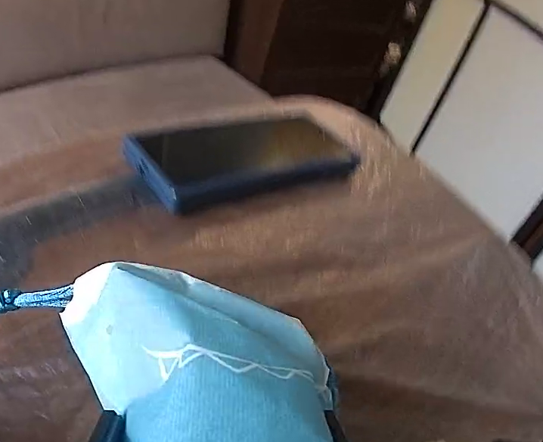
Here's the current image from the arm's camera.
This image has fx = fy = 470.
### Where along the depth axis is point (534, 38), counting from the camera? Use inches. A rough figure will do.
34 in

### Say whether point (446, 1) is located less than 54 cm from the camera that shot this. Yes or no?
no

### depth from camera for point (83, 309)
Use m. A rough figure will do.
0.12 m

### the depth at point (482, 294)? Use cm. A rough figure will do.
30 cm

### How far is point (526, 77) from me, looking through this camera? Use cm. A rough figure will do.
90 cm

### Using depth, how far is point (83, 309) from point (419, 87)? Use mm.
1308 mm

